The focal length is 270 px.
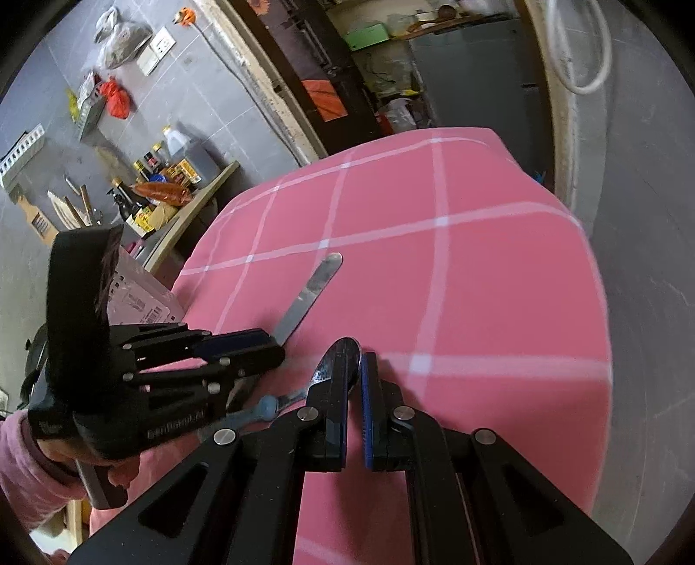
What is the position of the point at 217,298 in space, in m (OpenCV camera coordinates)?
(-0.147, 0.005, 0.273)

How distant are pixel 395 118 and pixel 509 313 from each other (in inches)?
59.59

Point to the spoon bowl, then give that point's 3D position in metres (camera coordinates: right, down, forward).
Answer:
[351, 349], at (0.001, 0.027, 0.126)

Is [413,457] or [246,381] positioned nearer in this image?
[413,457]

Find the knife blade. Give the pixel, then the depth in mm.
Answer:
(309,296), 203 mm

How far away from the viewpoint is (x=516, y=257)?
12.9 centimetres

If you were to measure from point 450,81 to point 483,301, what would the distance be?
95.6 cm

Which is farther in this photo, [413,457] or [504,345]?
[504,345]

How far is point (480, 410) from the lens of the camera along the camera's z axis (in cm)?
9.3

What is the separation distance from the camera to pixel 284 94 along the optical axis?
0.554 m

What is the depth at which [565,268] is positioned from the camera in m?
0.111

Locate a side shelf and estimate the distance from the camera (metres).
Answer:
[206, 192], 0.638 metres

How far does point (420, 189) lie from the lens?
0.654 feet

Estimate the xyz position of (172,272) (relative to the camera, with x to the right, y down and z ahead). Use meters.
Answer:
(-0.506, -0.060, 0.644)

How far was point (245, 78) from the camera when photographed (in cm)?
48.8

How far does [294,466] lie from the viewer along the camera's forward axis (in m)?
0.058

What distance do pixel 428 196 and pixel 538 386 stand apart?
0.512 ft

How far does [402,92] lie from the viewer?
53.89 inches

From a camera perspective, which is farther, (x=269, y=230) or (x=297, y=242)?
(x=269, y=230)

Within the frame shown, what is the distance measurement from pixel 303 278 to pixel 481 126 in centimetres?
98.8

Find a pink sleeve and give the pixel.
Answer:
(26, 470)
